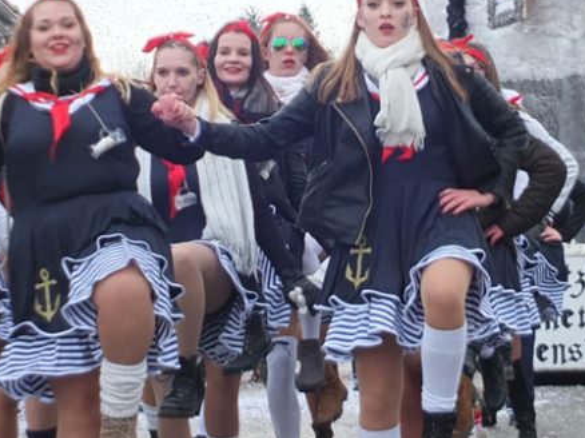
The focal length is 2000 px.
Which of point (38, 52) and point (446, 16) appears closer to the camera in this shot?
point (38, 52)

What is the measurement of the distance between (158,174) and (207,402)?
38.1 inches

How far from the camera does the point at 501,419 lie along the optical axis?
13.0 meters

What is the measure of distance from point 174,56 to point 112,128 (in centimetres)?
147

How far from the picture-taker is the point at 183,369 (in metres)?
7.48

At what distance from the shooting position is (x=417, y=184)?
22.2ft

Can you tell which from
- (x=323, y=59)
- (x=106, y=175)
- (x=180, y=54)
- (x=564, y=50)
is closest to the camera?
(x=106, y=175)

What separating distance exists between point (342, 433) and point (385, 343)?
214 inches

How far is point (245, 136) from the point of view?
6.95 m

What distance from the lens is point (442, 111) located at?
684 cm

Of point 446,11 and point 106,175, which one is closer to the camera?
point 106,175

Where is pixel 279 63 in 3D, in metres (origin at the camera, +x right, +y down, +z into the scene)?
(-0.06, -0.74, 9.48)

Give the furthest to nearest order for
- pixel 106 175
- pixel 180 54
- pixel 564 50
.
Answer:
1. pixel 564 50
2. pixel 180 54
3. pixel 106 175

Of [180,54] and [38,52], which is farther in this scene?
[180,54]

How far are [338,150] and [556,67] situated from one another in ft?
54.2

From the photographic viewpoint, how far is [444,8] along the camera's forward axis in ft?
78.4

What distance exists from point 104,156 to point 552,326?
378 inches

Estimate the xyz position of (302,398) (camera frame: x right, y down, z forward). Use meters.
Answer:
(0.07, 1.26, 14.18)

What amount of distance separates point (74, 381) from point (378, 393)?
1.00 metres

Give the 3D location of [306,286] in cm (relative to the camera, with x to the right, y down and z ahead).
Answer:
(6, 28, 835)

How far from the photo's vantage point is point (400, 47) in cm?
685

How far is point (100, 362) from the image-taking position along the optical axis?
655 centimetres

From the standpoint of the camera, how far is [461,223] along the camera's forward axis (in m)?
6.73
